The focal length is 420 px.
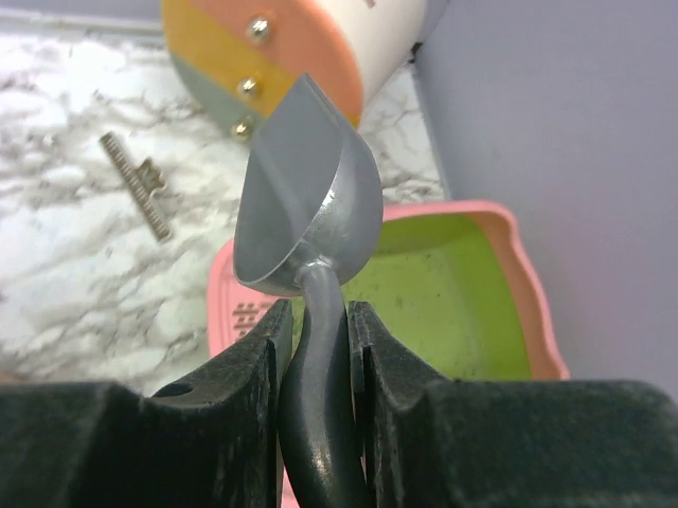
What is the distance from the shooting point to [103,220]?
1.536 ft

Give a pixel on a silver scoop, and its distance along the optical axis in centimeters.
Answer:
(302, 201), 16.0 centimeters

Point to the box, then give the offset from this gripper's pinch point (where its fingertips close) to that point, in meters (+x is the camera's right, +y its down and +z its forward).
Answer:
(509,228), offset (0.191, -0.049, 0.307)

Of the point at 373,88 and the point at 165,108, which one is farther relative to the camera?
the point at 165,108

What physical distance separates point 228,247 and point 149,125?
222 millimetres

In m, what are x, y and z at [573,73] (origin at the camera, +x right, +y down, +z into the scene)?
(0.254, -0.200, 0.451)

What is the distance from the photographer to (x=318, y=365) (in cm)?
11.0

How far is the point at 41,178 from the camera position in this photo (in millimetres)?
461

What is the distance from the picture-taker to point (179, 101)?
21.25 inches

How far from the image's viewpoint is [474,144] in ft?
2.028

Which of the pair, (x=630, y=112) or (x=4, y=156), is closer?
(x=630, y=112)

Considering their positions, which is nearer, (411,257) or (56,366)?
(56,366)

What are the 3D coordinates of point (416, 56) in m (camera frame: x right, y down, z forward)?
(0.131, -0.345, 0.717)

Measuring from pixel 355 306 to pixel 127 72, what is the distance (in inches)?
21.36

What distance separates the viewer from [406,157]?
2.068 ft

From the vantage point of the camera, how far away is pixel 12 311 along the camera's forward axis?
416mm

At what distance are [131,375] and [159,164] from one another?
248 mm

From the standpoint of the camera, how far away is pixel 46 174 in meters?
0.463

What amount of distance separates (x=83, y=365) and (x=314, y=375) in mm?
414
